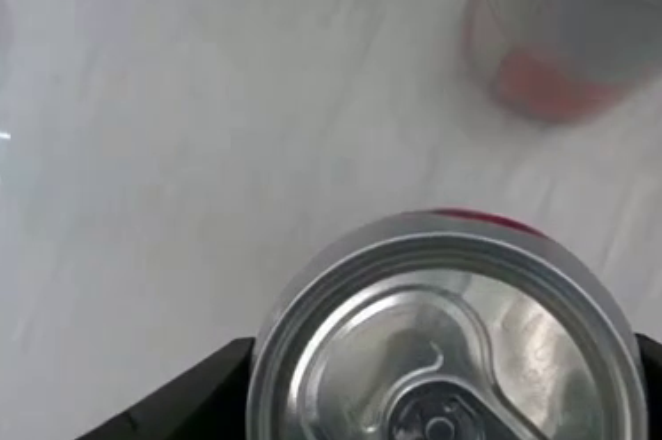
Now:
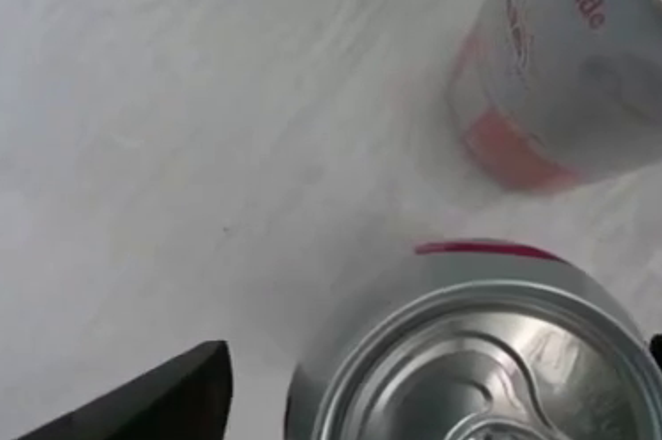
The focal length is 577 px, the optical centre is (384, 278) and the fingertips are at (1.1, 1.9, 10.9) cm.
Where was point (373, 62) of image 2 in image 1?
[384, 42]
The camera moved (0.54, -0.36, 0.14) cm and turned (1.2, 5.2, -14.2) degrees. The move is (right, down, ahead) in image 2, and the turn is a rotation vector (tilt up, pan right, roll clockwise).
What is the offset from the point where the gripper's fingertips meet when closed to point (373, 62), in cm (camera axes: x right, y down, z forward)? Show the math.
In image 1: (384, 42)
Lens distortion: small
Without the rotation = (384, 42) rotated by (-1.2, -5.2, 14.2) degrees = (388, 57)
Shift in x = 388 - 373 = 15 px
Pixels from centre = 388 - 384 = 4 px
Depth = (focal length * move right - pixels from centre * move ahead) / shift = (577 * 0.54 - 4 * 0.14) / 15 = (311.58 - 0.56) / 15 = 311.02 / 15 = 20.7 cm
Right of the camera = (x - centre x) * depth / focal length = (373 - 384) * 20.7 / 577 = -0.4 cm
Down from the camera = (y - centre y) * depth / focal length = (62 - 278) * 20.7 / 577 = -7.7 cm
From the fingertips = (right, down, depth) - fingertips = (-0.4, -7.7, 20.7) - (1.1, 1.9, 10.9) = (-1.5, -9.6, 9.8) cm
Between the fingers? no
